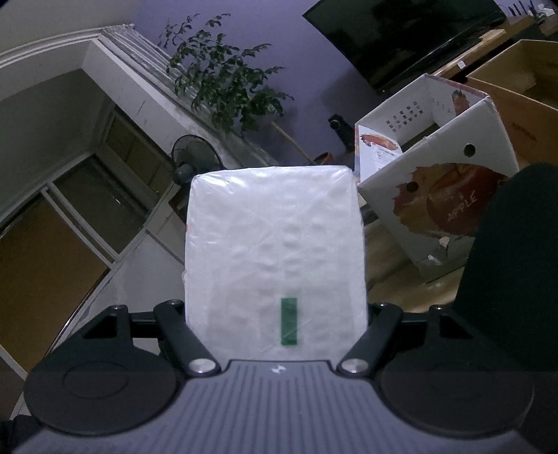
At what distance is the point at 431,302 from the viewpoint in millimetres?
339

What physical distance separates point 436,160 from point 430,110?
316 millimetres

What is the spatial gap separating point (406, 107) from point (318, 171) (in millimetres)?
524

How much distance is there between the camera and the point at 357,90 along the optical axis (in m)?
1.52

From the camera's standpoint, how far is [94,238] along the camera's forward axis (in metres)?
2.39

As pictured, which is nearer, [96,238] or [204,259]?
[204,259]

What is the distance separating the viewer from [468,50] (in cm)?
84.3

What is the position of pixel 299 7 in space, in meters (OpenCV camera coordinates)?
(0.117, -1.448, 1.239)

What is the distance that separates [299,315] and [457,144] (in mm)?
271

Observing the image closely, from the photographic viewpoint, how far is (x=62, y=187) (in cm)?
233.0

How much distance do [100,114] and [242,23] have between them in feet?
7.16

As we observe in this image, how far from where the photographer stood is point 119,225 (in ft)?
8.98

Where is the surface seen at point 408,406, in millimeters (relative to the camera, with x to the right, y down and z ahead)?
(25, 36, 38)

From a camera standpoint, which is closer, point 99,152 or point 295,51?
point 295,51

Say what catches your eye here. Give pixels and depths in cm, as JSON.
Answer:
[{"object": "carton", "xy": [442, 189], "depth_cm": 26.8}]

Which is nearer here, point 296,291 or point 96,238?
point 296,291

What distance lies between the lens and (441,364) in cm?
4.9

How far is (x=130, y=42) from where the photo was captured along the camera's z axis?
1.41m
